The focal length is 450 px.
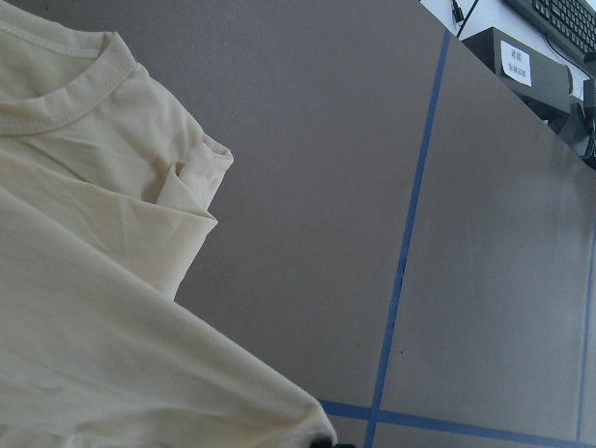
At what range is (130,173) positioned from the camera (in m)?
0.277

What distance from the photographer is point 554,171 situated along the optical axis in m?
0.618

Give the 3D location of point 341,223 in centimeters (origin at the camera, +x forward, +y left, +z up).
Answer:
(37.7, -3.7, 0.1)

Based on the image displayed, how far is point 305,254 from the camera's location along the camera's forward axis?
35.2 cm

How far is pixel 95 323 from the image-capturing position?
19.6cm

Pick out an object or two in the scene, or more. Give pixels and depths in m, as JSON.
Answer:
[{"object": "stretched sleeve cloth", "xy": [89, 284], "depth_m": 0.196}]

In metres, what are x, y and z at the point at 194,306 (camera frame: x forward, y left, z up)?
(0.294, 0.068, -0.054)

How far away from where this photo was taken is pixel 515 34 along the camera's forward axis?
78.6 centimetres

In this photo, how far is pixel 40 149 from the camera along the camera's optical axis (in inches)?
9.79

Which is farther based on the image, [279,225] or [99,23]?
[279,225]

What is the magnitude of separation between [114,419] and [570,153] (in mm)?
683

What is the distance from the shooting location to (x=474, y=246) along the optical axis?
19.26 inches

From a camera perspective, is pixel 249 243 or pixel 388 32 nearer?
pixel 249 243

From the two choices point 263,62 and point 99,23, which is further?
point 263,62

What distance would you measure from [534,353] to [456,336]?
165 millimetres

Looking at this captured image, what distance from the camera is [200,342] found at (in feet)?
0.643

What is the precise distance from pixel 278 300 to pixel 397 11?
12.21 inches

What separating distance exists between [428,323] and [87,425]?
316 mm
